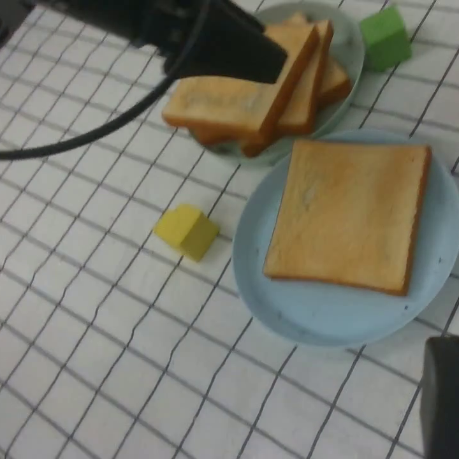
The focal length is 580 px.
Which of the toast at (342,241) or the yellow block at (187,230) would be the wrong answer to 'which is smaller in real life?'
The toast
If the robot grabbed at the view's centre and missed the toast, which way should the next attempt move, right or left?
Right
To start with the leftmost of the two items in the image, which should the arm pick up, the toast or the yellow block at (187,230)?
The yellow block
